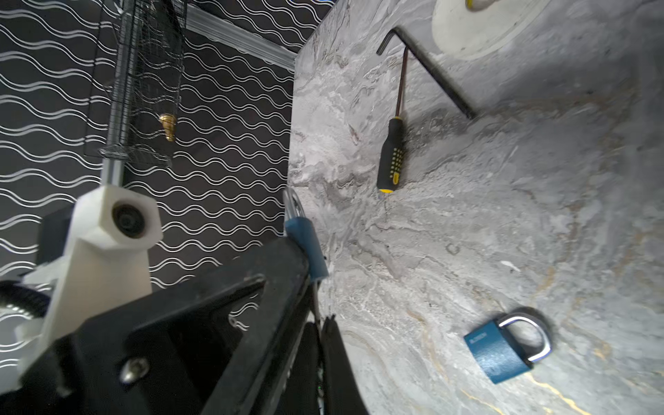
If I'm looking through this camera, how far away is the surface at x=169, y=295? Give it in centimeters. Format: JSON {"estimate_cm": 8.4}
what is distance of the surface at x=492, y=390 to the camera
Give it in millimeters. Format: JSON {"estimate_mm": 206}
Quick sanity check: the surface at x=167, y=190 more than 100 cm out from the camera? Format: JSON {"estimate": false}
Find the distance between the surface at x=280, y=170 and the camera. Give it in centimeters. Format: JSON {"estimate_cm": 71.7}
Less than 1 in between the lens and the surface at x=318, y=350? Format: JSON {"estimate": false}
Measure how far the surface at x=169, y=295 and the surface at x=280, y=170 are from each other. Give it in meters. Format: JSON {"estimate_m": 0.649}
